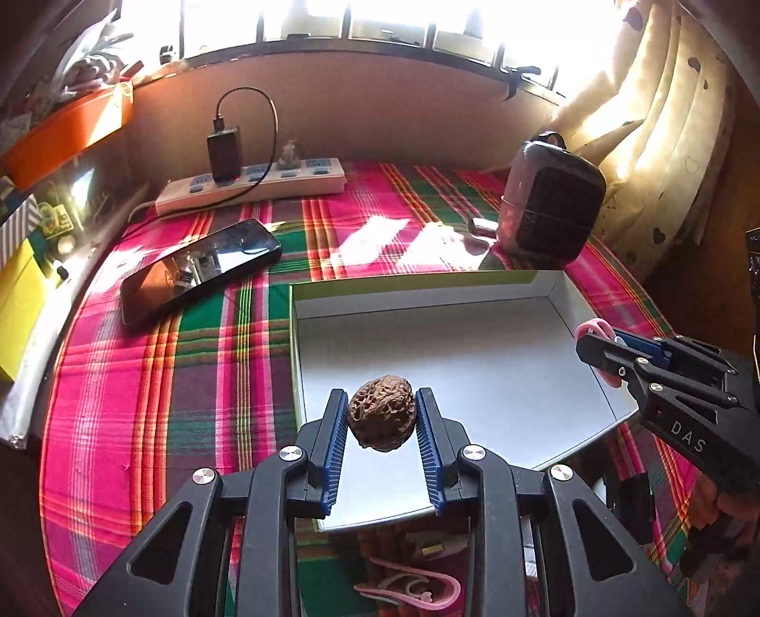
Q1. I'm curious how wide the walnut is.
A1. About 2.6 cm.

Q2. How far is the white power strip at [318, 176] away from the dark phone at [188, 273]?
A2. About 19.5 cm.

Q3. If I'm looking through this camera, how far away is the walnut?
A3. About 10.1 cm.

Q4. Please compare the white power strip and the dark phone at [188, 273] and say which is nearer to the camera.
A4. The dark phone.

